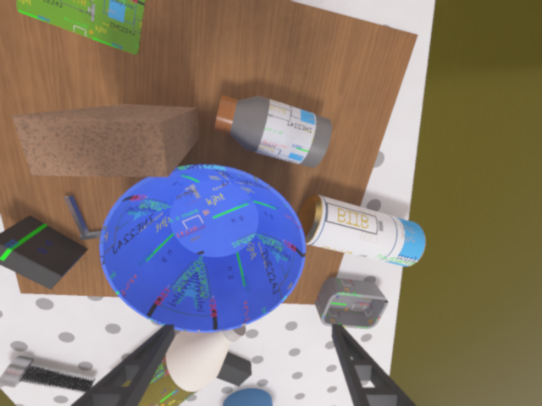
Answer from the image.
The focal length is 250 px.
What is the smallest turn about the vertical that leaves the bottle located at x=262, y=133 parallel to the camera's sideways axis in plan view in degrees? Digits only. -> 17
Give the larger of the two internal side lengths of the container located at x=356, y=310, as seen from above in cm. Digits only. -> 7.6
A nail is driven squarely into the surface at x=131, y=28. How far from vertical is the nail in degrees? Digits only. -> 0
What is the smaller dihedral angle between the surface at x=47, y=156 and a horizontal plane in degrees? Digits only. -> 0
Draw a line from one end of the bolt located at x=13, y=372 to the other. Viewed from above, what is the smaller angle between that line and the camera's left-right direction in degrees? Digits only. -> 32
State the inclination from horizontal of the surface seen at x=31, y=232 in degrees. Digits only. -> 90
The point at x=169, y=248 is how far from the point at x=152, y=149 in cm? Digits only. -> 17.3
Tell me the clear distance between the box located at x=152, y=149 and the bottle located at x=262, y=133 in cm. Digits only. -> 1.6
